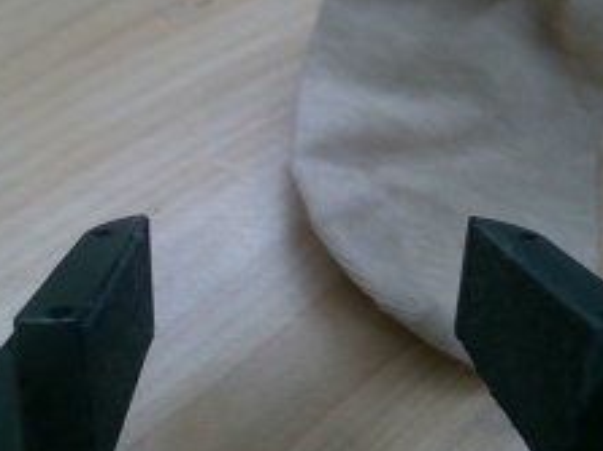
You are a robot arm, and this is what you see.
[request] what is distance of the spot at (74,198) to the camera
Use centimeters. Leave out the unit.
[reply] 14.5
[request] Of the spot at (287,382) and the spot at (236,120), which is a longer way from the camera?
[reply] spot at (236,120)
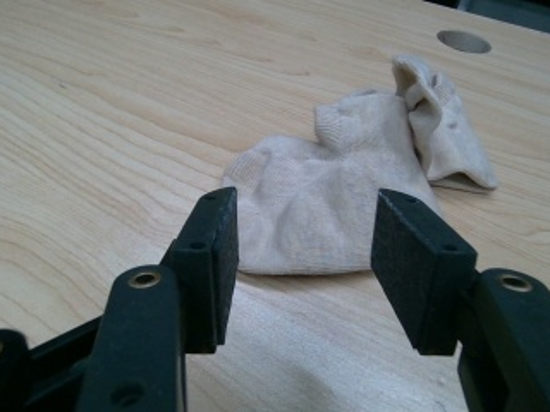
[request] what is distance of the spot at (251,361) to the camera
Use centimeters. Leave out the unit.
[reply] 13.1
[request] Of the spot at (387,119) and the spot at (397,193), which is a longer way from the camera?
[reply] spot at (387,119)
